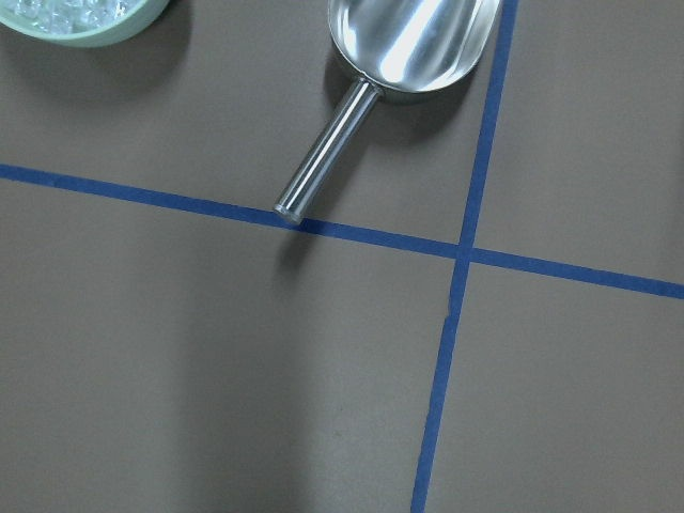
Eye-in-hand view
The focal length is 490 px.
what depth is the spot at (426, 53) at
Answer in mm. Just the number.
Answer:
309
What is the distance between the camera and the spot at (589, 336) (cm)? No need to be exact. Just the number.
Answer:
33
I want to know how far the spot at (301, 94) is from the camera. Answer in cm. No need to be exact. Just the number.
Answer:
34
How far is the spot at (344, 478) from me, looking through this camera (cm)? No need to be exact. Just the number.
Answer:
34
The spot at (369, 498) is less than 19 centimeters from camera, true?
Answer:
No.
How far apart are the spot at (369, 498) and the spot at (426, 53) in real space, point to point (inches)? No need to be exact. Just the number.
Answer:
12
